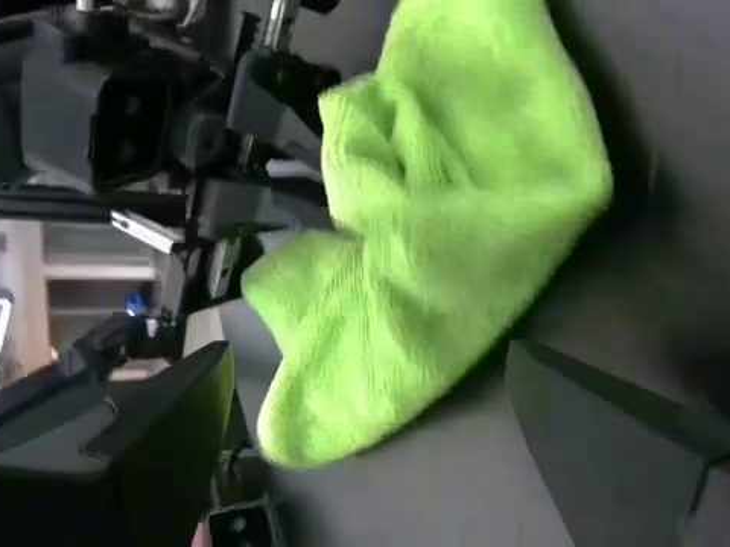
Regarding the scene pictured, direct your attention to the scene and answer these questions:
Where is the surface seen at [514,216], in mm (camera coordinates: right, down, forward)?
(35, -13, 119)

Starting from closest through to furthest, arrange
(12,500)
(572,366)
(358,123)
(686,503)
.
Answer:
(12,500) → (686,503) → (572,366) → (358,123)

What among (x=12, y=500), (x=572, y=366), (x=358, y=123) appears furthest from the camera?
(x=358, y=123)

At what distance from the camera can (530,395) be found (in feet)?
0.33

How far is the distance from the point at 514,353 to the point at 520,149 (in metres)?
0.05

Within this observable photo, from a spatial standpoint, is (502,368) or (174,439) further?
(502,368)

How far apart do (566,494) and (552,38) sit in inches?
3.92

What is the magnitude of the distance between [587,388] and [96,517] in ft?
0.24

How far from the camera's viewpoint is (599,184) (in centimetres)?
11.0

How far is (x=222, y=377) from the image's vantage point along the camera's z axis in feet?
0.31

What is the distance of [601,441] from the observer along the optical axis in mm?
79

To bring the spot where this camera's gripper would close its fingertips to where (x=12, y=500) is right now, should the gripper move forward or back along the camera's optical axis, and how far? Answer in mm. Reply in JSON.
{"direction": "back", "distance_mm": 70}

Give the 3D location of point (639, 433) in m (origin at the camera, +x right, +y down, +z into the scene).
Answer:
(0.038, 0.022, 0.071)

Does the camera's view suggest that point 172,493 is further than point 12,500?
Yes

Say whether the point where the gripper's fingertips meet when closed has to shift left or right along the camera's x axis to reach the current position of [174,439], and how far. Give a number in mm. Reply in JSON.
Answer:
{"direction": "left", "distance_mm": 30}

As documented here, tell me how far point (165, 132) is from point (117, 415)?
0.542ft

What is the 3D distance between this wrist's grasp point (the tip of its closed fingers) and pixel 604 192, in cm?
6.2

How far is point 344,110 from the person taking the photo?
0.457ft

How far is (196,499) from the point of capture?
84 mm

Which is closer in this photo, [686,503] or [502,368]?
[686,503]

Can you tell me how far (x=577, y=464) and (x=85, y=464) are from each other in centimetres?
7.5

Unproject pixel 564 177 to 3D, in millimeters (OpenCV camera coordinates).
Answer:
(45, -22, 115)

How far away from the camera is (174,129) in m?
0.20

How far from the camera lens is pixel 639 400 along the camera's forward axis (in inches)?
3.07

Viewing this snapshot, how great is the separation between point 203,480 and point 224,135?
0.14 meters

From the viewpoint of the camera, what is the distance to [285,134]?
169 millimetres

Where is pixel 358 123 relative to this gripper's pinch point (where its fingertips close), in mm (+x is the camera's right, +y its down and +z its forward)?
(-3, -61, 28)
